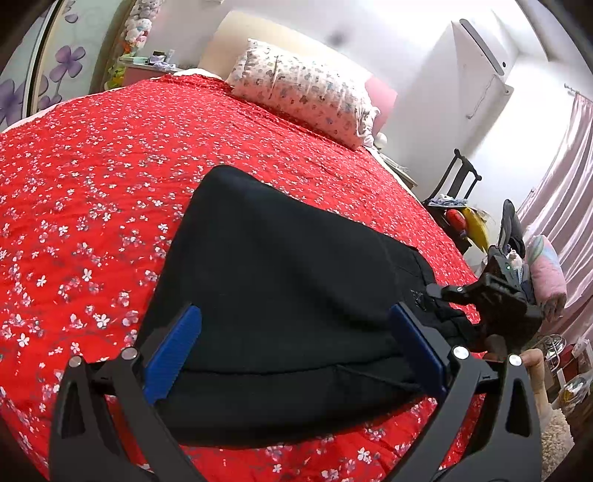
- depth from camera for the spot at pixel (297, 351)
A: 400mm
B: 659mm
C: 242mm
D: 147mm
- D
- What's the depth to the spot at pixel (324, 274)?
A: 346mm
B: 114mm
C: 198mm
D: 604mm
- C
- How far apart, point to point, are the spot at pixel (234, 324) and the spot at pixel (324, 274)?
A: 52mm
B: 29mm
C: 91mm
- C
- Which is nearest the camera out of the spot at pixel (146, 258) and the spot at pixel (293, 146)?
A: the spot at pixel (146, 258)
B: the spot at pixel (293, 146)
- A
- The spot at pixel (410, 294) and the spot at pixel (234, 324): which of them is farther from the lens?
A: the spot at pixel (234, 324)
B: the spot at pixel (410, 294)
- B
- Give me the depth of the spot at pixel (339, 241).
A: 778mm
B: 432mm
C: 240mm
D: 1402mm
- C
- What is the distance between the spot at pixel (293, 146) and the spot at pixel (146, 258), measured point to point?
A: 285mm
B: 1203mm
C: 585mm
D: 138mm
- C
